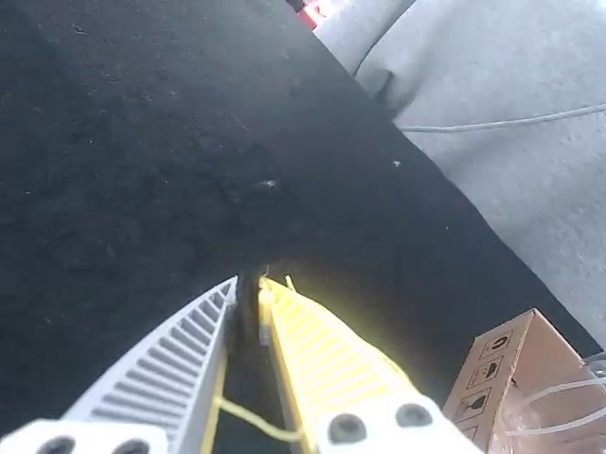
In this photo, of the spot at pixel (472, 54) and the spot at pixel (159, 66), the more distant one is the spot at pixel (472, 54).
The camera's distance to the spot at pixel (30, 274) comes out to 18.3 cm.
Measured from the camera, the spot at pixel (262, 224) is 27.3 cm away.
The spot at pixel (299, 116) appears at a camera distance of 36.8 cm.
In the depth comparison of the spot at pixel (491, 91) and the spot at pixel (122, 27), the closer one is the spot at pixel (122, 27).
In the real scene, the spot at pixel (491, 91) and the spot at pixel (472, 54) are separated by 4.6 cm, point to point.
